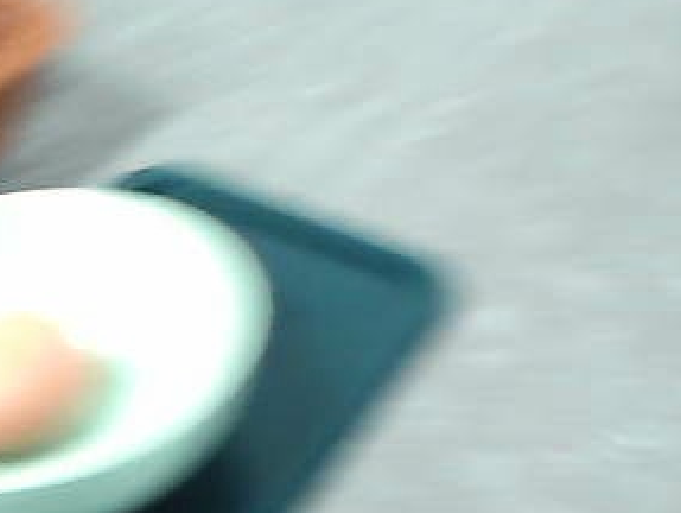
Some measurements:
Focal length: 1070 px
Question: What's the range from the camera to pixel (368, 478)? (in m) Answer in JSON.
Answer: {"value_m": 0.365}

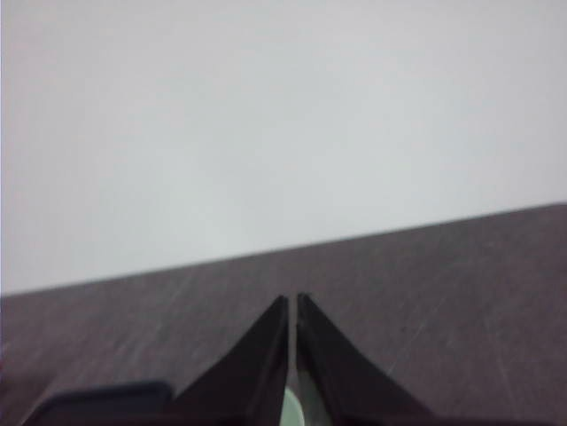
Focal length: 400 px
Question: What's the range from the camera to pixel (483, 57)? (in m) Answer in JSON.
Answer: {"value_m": 0.638}

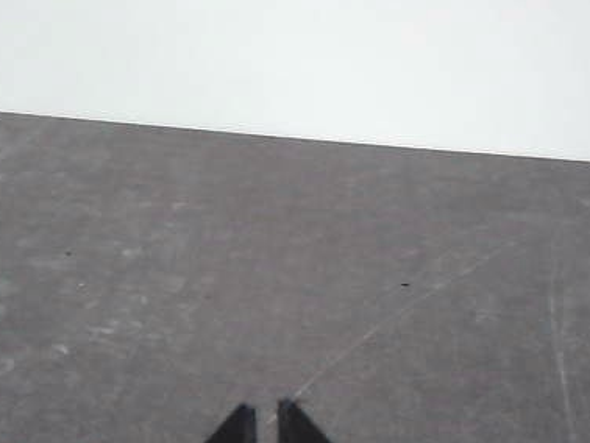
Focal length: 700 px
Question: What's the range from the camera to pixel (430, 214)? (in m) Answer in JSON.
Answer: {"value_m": 0.583}

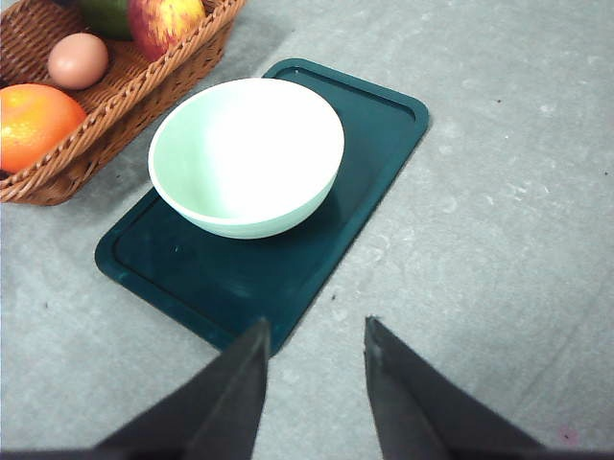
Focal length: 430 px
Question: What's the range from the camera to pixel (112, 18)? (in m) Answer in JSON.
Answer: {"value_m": 0.424}

